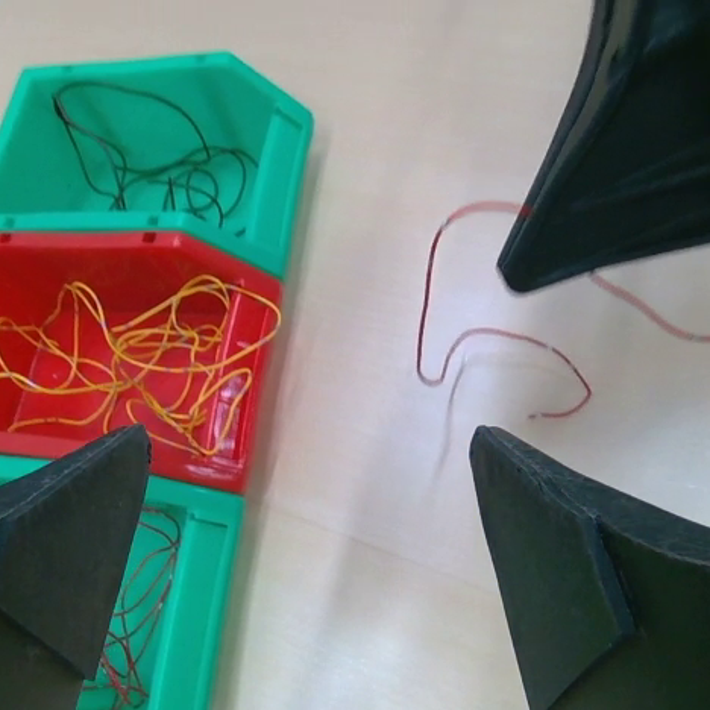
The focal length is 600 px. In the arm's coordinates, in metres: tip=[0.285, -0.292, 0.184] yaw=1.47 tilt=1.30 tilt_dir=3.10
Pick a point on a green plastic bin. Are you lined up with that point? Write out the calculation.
Green plastic bin: pixel (32, 185)
Where the gripper would land if lowered vertically: (395, 533)
Error right in the picture ≈ -0.209 m
Error up in the picture ≈ 0.211 m
Picture right, in the arm's axes = (cos(yaw), sin(yaw)) = (cos(1.47), sin(1.47)) = (0.101, 0.995)
Picture up, in the arm's axes = (-sin(yaw), cos(yaw)) = (-0.995, 0.101)
Move = error right · picture right + error up · picture up = -0.209 · (0.101, 0.995) + 0.211 · (-0.995, 0.101) = (-0.231, -0.187) m
New position = tip + move = (0.285, -0.292) + (-0.231, -0.187) = (0.054, -0.479) m
Length of the move = √((-0.231)² + (-0.187)²) = 0.297 m
Lined up (within 0.02 m)? 0.297 ≥ 0.02, so no
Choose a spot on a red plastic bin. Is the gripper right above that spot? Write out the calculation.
Red plastic bin: pixel (5, 273)
Where the gripper would land if lowered vertically: (395, 533)
Error right in the picture ≈ -0.212 m
Error up in the picture ≈ 0.145 m
Picture right, in the arm's axes = (cos(yaw), sin(yaw)) = (cos(1.47), sin(1.47)) = (0.101, 0.995)
Picture up, in the arm's axes = (-sin(yaw), cos(yaw)) = (-0.995, 0.101)
Move = error right · picture right + error up · picture up = -0.212 · (0.101, 0.995) + 0.145 · (-0.995, 0.101) = (-0.166, -0.196) m
New position = tip + move = (0.285, -0.292) + (-0.166, -0.196) = (0.119, -0.488) m
Length of the move = √((-0.166)² + (-0.196)²) = 0.257 m
Lined up (within 0.02 m)? 0.257 ≥ 0.02, so no
